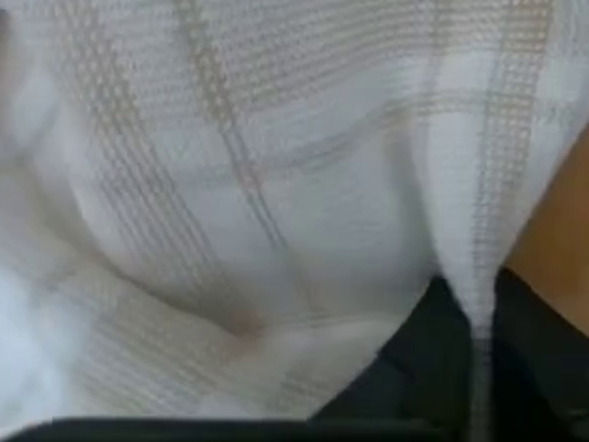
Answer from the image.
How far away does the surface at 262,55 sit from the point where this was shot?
10.2 centimetres
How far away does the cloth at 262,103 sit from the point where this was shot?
10.4 centimetres
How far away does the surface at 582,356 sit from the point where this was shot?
6.9 centimetres
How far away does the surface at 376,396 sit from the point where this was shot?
6.4 centimetres
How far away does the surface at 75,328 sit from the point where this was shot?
12.1 centimetres
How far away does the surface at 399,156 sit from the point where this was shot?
10.3 centimetres
